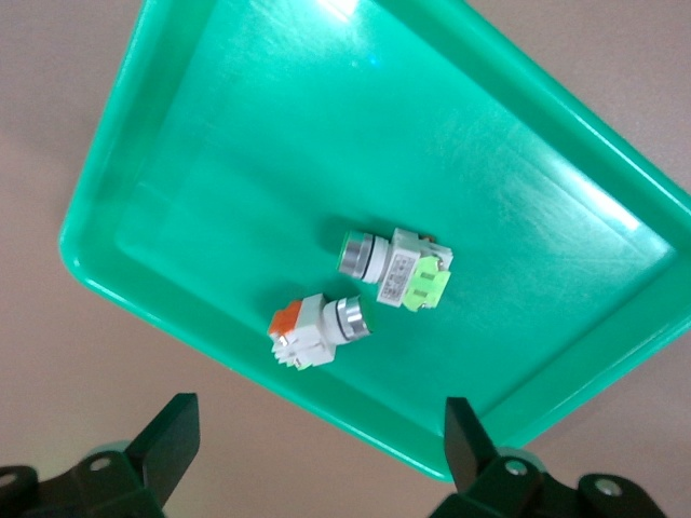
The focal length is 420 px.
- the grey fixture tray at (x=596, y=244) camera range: grey fixture tray not visible
- distance between pixel (x=219, y=376) and pixel (x=143, y=250): 11 cm
- distance between the green tray at (x=161, y=130) and pixel (x=667, y=204): 28 cm
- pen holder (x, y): pen holder not found
- pixel (x=351, y=41) depth value: 21 cm
